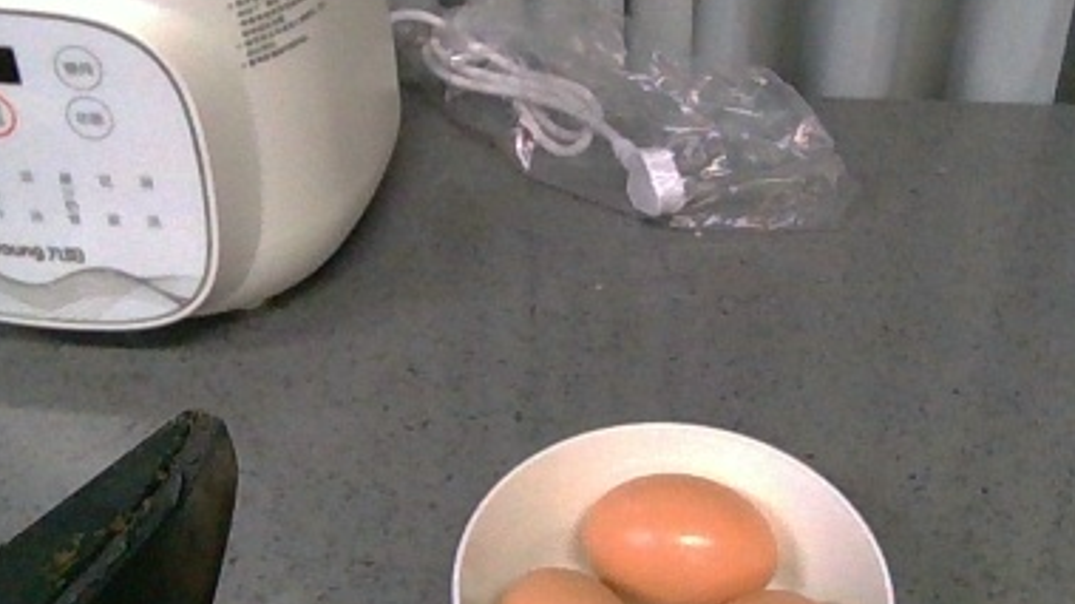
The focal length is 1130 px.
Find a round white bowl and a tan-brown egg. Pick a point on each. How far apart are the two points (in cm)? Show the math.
Round white bowl: at (526, 523), depth ≈ 33.7 cm
Tan-brown egg: at (676, 543), depth ≈ 32.0 cm
Offset across the image ≈ 4.3 cm
Depth offset = 33.7 - 32.0 = 1.7 cm
Total distance = √(offset across the image² + depth offset²) = √(4.3² + 1.7²) = 4.6 cm
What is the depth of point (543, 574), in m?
0.315
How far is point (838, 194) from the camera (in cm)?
54.8
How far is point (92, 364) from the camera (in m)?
0.452
